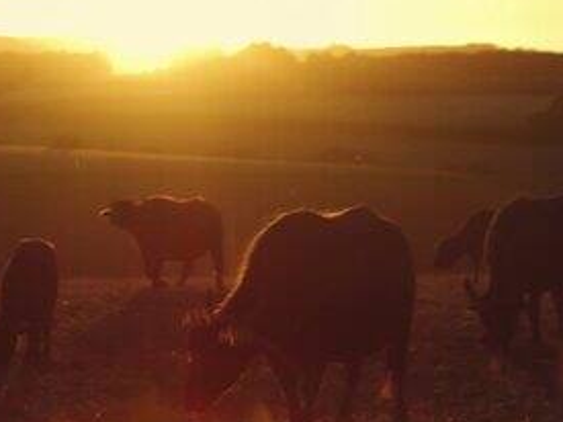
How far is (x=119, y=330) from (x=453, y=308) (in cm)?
514

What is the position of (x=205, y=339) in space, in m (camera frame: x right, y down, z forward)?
(-0.62, 1.06, 14.35)

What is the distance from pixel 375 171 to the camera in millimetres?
57812

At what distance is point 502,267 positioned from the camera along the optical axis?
20.8 metres

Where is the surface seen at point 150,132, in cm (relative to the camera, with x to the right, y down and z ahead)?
(-550, -331, 7305)

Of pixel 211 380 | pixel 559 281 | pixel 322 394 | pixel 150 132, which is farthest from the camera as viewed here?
pixel 150 132

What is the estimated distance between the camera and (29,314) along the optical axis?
19.4 m

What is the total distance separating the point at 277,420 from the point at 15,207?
106 ft

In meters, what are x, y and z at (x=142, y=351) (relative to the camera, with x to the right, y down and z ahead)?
(-1.64, 1.65, 20.47)

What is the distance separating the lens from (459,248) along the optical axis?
31.8m

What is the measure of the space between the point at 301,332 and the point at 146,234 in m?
15.7

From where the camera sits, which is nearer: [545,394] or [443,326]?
[545,394]

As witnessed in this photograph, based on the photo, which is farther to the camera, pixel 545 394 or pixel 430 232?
pixel 430 232

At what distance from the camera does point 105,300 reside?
26.1 meters

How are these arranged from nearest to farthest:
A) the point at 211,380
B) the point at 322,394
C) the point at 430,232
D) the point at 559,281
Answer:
the point at 211,380
the point at 322,394
the point at 559,281
the point at 430,232

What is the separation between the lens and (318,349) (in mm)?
14307

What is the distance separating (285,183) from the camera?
5389 cm

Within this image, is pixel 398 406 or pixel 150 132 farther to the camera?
pixel 150 132

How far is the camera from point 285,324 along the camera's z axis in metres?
14.3

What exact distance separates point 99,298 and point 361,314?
12.4m

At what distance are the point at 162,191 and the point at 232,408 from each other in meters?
36.2

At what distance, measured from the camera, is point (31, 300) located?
63.9ft

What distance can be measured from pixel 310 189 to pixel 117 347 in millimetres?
32350
